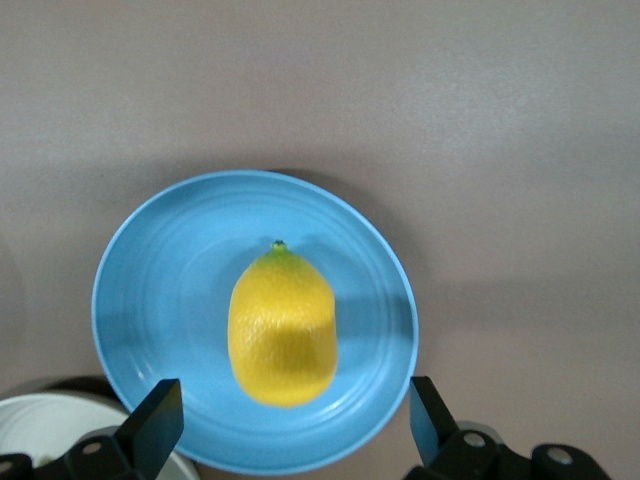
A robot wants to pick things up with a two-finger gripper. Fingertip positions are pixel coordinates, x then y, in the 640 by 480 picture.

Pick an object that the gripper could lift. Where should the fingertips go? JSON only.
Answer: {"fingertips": [[217, 316], [355, 316]]}

